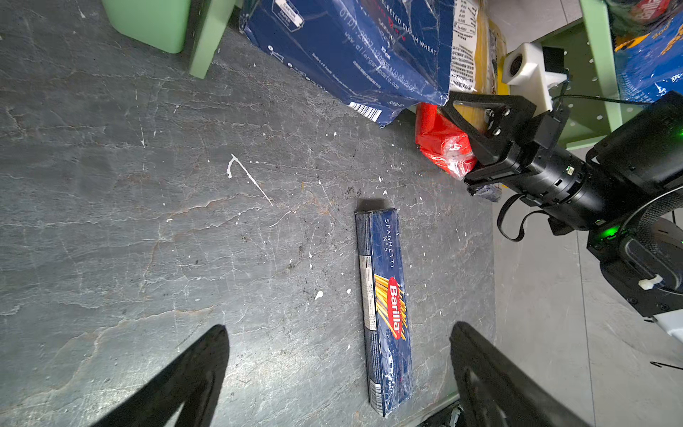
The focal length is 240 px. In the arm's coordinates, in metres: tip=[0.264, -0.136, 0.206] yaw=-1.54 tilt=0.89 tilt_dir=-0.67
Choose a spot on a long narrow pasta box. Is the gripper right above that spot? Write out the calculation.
Long narrow pasta box: pixel (382, 285)
Going straight down, the gripper lands at: (218, 285)
Offset right in the image: about 0.209 m
Offset up in the image: about -0.016 m
Image right, in the arm's axes = (cos(yaw), sin(yaw)) = (cos(-1.54), sin(-1.54)) = (0.031, -1.000)
Image up, in the arm's axes = (-sin(yaw), cos(yaw)) = (1.000, 0.031)
Move = offset right * image right + offset up * image up = 0.209 * (0.031, -1.000) + (-0.016) * (1.000, 0.031) = (-0.010, -0.209) m
New position = tip + move = (0.264, -0.136) + (-0.010, -0.209) = (0.254, -0.345) m
Length of the move = sqrt((-0.010)^2 + (-0.209)^2) = 0.209 m
Lined up (within 0.02 m)? 0.209 >= 0.02, so no
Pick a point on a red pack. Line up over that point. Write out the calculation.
Red pack: pixel (442, 141)
Going straight down, the gripper lands at: (218, 285)
Offset right in the image: about 0.155 m
Offset up in the image: about 0.130 m
Image right, in the arm's axes = (cos(yaw), sin(yaw)) = (cos(-1.54), sin(-1.54)) = (0.031, -1.000)
Image up, in the arm's axes = (-sin(yaw), cos(yaw)) = (1.000, 0.031)
Move = offset right * image right + offset up * image up = 0.155 * (0.031, -1.000) + 0.130 * (1.000, 0.031) = (0.135, -0.151) m
New position = tip + move = (0.264, -0.136) + (0.135, -0.151) = (0.399, -0.287) m
Length of the move = sqrt(0.135^2 + (-0.151)^2) = 0.203 m
Lined up to begin with (within 0.02 m)? 0.203 >= 0.02, so no
